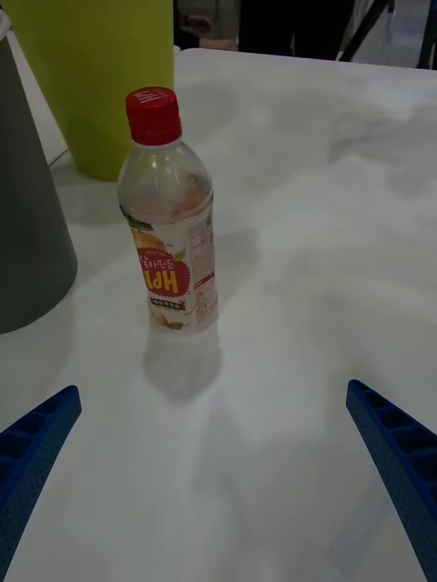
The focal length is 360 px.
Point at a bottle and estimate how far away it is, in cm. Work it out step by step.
Pixel: (167, 201)
Edges: (122, 211), (212, 208)
Size in the image = sqrt((212 - 122)**2 + (211 - 208)**2) = 90 px
Actual size ~ 6.2 cm
Distance = focal length * actual size / size in the image = 360 * 6.2 / 90 = 24.8 cm
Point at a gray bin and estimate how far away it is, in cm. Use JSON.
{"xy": [38, 259], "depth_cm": 32.6}
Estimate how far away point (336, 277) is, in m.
0.39
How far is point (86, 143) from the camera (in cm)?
47.2
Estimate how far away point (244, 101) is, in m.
0.67
